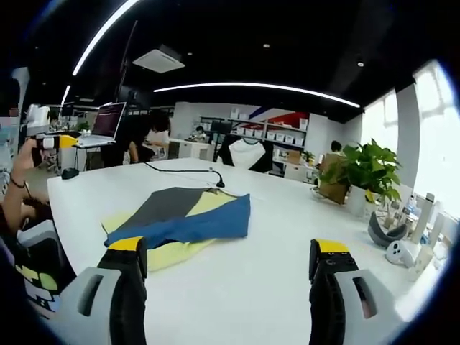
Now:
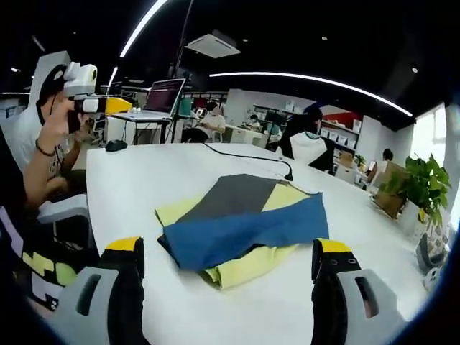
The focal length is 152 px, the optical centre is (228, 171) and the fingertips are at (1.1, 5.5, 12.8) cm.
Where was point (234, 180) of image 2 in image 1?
[165, 194]
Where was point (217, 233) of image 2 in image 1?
[145, 235]
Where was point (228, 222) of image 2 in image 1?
[154, 227]
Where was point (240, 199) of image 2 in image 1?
[167, 208]
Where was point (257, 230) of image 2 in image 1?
[174, 230]
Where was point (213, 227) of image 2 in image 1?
[142, 231]
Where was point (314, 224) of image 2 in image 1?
[235, 222]
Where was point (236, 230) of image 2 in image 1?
[160, 232]
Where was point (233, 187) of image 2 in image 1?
[163, 199]
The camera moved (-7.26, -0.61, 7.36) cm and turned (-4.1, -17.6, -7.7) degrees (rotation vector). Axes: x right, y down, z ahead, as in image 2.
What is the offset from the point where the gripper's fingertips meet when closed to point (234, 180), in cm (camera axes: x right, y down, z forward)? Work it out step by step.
Match in image 1: (165, 194)
Lens distortion: too large to triangulate
Depth by eye ~ 39.2 cm
Right of the camera ~ 1.7 cm
Down from the camera ~ 2.3 cm
Offset = (right, down, depth) - fingertips = (1.7, 2.3, 39.2) - (1.1, 5.5, 12.8) = (0.6, -3.2, 26.4) cm
Between the fingers? no
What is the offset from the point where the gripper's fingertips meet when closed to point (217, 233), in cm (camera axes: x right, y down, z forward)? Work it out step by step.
Match in image 1: (145, 235)
Lens distortion: too large to triangulate
Depth by eye ~ 20.1 cm
Right of the camera ~ -1.5 cm
Down from the camera ~ 8.6 cm
Offset = (right, down, depth) - fingertips = (-1.5, 8.6, 20.1) - (1.1, 5.5, 12.8) = (-2.6, 3.1, 7.3) cm
Between the fingers? no
